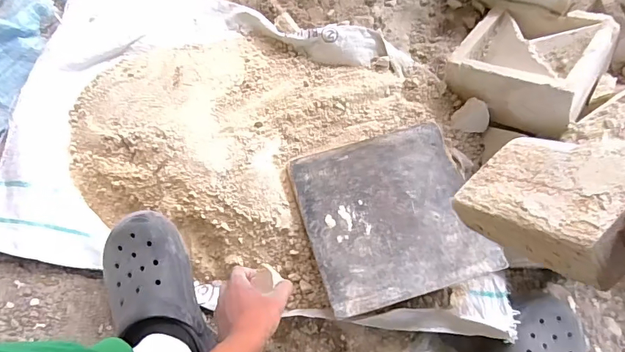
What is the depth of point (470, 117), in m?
0.701
